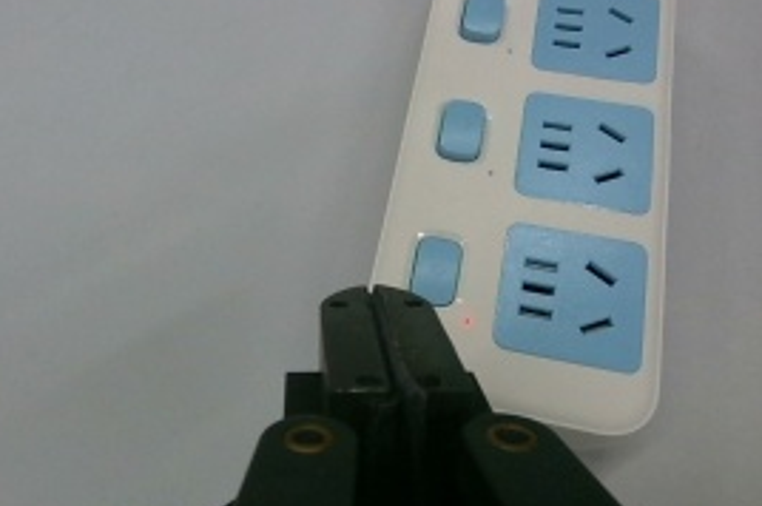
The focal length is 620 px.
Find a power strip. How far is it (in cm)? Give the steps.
Position in the image: (527, 203)
Opposite edges: (394, 185), (667, 195)
Apparent size = sqrt((667 - 394)^2 + (195 - 185)^2) = 273 px
Actual size ≈ 7.0 cm
Depth = focal length * actual size / apparent size = 620 * 7.0 / 273 = 15.9 cm
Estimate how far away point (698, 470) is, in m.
0.161
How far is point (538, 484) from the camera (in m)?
0.064
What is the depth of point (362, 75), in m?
0.218
